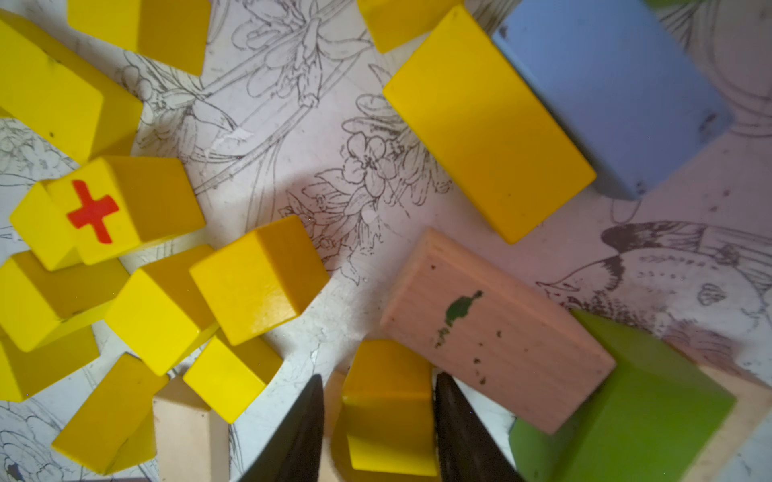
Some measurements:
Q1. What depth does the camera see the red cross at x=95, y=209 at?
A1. 9.1cm

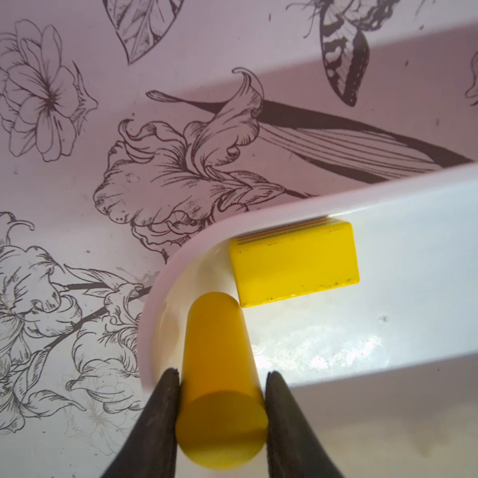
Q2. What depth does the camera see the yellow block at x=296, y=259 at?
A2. 12.6cm

